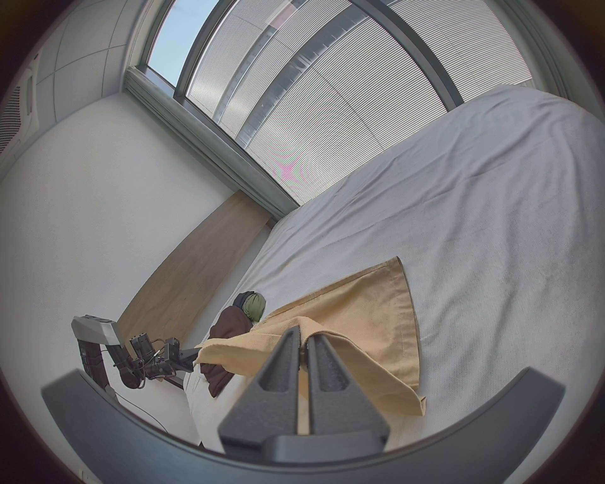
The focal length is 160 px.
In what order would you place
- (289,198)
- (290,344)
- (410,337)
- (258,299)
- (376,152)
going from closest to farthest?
(290,344), (410,337), (258,299), (376,152), (289,198)

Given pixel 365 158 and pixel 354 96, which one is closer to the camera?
pixel 354 96

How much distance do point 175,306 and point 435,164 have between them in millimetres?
1373

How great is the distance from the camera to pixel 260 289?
0.72m

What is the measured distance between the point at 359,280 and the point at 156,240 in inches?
48.13

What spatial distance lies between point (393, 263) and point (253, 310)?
1.621ft

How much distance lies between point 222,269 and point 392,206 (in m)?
1.07

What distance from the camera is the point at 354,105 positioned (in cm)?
79.3

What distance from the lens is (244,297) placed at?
0.66m

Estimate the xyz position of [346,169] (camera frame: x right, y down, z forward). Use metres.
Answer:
(0.327, -0.542, 1.111)

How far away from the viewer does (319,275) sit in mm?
466

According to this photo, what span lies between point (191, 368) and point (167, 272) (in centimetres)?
72.7

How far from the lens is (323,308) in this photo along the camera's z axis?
34.3cm

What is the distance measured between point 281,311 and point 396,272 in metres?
0.33

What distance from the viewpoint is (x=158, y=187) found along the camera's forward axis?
0.96 m

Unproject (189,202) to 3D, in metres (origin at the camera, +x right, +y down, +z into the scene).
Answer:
(-0.887, -0.320, 1.104)

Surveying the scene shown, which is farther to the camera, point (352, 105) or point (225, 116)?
point (225, 116)

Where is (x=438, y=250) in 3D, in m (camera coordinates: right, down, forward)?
(0.243, 0.014, 0.237)

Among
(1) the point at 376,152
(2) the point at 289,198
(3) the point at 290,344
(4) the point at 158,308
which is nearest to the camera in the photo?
(3) the point at 290,344

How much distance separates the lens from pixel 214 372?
435 mm

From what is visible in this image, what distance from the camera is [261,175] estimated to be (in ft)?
4.14

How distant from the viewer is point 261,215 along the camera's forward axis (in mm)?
1429

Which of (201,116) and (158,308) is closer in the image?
(158,308)
